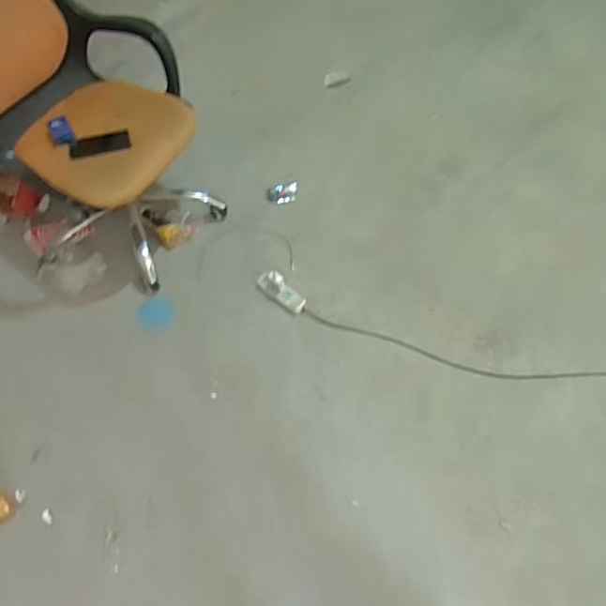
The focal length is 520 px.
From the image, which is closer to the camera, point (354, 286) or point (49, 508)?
point (49, 508)

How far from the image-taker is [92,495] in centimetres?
132.0

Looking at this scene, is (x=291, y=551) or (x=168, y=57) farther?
(x=168, y=57)

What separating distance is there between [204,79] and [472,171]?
40.01 inches

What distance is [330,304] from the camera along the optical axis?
1.648 m

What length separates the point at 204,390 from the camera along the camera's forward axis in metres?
1.486

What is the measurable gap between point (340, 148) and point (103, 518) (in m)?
1.475

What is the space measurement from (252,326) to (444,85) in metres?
1.251

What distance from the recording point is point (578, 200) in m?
1.722

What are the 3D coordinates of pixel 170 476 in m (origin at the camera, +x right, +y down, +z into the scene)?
(-0.341, 0.444, 1.340)

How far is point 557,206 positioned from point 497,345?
0.552m

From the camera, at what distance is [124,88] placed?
4.827 ft

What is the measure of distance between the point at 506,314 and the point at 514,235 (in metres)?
0.293

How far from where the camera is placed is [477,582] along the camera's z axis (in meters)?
1.241

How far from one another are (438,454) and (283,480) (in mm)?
411

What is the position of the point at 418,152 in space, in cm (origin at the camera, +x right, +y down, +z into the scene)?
(42.9, -55.7, 193.2)

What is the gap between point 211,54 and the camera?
1910 millimetres

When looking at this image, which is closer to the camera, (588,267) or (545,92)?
(588,267)

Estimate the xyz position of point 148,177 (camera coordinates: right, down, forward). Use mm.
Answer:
(-435, -353, 1471)

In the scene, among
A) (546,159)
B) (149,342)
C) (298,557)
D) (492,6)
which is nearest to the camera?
(298,557)

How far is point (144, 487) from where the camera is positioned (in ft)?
4.342

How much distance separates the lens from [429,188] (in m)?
1.813

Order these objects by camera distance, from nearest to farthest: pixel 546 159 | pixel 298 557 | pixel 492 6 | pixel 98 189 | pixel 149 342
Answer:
pixel 298 557
pixel 98 189
pixel 149 342
pixel 546 159
pixel 492 6
